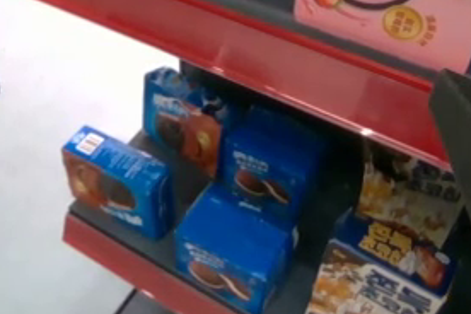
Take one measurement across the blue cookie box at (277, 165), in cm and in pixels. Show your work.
Real span ≈ 11.2 cm
Edge pixels: (226, 140), (313, 183)
Apparent span = √((313 - 226)² + (183 - 140)²) = 97 px
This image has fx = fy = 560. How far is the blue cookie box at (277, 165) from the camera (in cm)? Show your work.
Distance from the camera = focal length · real span / apparent span = 560 · 11.2 / 97 = 64.7 cm
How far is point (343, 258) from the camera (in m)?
0.506
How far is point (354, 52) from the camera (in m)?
0.289
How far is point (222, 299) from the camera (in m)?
0.613
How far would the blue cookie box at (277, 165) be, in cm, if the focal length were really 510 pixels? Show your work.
Distance from the camera = focal length · real span / apparent span = 510 · 11.2 / 97 = 58.9 cm
